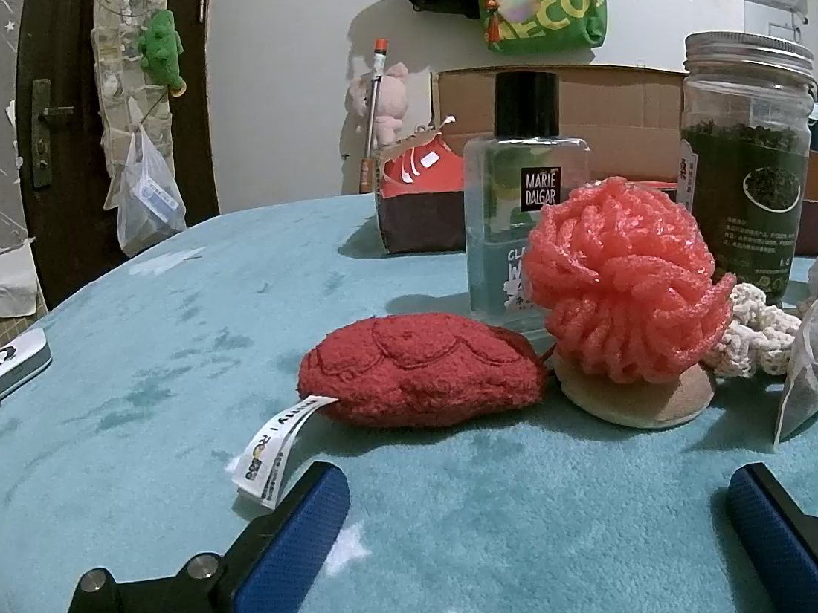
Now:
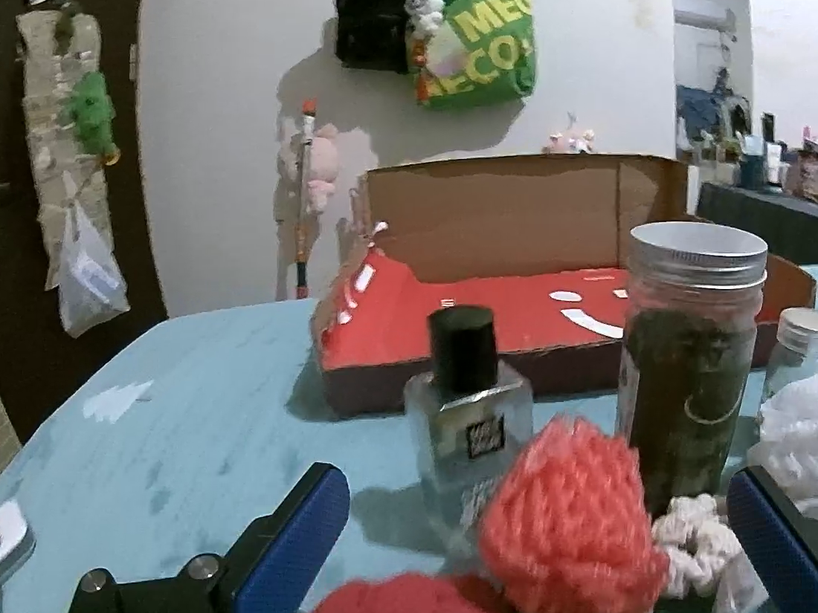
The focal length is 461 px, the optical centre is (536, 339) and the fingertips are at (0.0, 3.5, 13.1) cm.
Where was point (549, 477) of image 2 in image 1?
[605, 200]
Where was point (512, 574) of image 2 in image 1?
[556, 282]
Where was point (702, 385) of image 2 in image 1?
[759, 163]
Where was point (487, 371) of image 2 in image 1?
[547, 121]
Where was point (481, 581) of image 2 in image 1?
[517, 335]
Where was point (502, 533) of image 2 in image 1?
[550, 239]
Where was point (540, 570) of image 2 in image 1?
[589, 273]
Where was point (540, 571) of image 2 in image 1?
[589, 274]
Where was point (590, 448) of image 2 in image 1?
[647, 192]
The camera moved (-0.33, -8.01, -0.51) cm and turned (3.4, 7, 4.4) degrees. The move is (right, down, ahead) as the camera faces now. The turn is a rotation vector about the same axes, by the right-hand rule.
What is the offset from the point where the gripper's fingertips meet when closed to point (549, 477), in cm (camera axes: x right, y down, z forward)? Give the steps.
Same point in image 1: (605, 200)
Lens distortion: small
Corrected for the turn = (605, 200) rotated by (-3.4, -7, -4.4) degrees = (538, 228)
Shift in y = 228 - 477 = -249 px
Pixels from centre = 228 - 339 = -111 px
Depth = (focal length · move down - pixels from centre · move ahead) / shift = (461 · (-8.01) - (-111) · (-0.51)) / (-249) = (-3692.61 - 56.61) / (-249) = -3749.22 / (-249) = 15.1 cm
Right of the camera ≈ 0.5 cm
Down from the camera ≈ 4.7 cm
From the fingertips = (right, down, depth) - fingertips = (0.5, 4.7, 15.1) - (0.0, 3.5, 13.1) = (0.5, 1.2, 2.0) cm
Is that point where the fingertips would close? no
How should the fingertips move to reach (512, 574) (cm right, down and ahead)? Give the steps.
Same point in image 1: (556, 282)
Lens distortion: too large to triangulate
Estimated depth ≈ 12.8 cm
Right of the camera ≈ -0.7 cm
Down from the camera ≈ 7.2 cm
From the fingertips = (right, down, depth) - fingertips = (-0.7, 7.2, 12.8) - (0.0, 3.5, 13.1) = (-0.7, 3.7, -0.3) cm
Is that point where the fingertips would close? no
